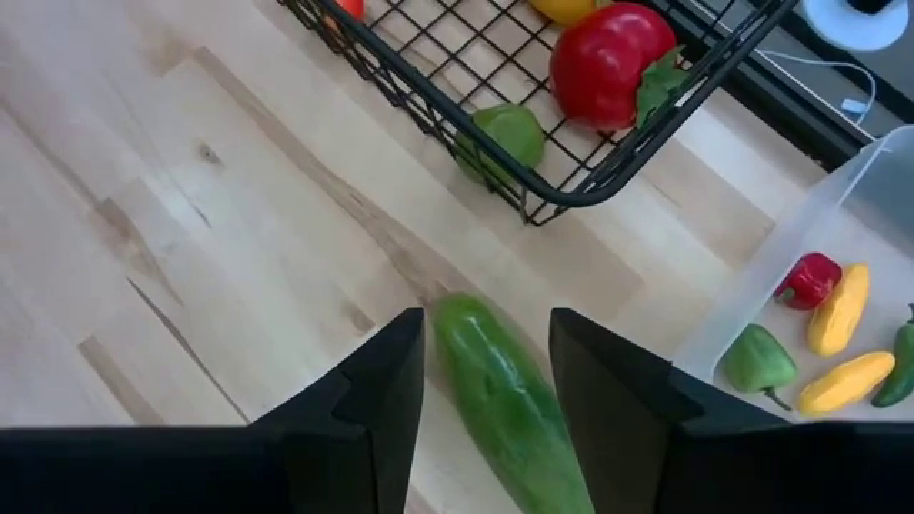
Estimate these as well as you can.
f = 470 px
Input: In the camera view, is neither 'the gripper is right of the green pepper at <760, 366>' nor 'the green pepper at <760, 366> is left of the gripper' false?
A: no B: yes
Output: A
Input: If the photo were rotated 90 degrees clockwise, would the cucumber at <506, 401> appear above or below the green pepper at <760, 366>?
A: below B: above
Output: B
